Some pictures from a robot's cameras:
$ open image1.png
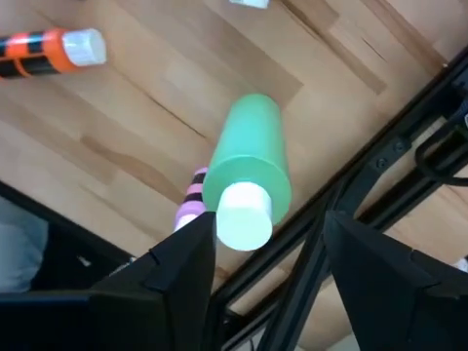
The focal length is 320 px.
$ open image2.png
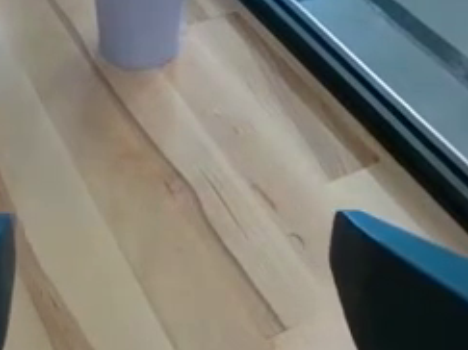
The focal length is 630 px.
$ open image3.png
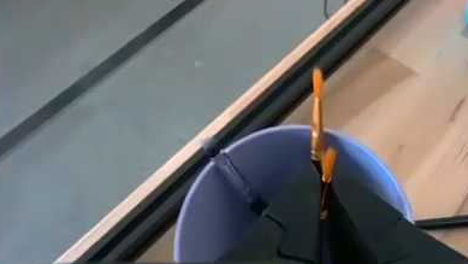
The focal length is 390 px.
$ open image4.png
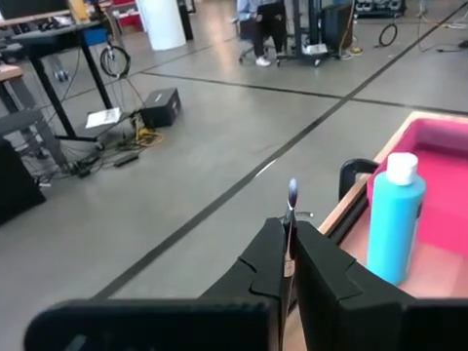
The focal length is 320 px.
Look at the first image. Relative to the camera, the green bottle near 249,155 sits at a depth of 6.4 inches.
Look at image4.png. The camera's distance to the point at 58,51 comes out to 99.5 inches.
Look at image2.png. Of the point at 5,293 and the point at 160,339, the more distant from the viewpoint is the point at 160,339.
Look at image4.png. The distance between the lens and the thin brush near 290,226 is 4.0 inches.
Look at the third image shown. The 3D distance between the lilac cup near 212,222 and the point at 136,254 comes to 5.7 inches.
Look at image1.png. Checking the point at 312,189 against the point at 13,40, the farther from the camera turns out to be the point at 312,189.
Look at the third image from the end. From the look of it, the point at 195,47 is 18.3 inches from the camera.
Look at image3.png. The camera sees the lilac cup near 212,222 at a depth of 5.8 inches.
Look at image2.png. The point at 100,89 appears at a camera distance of 16.7 inches.
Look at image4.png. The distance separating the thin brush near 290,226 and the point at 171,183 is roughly 86.3 inches.
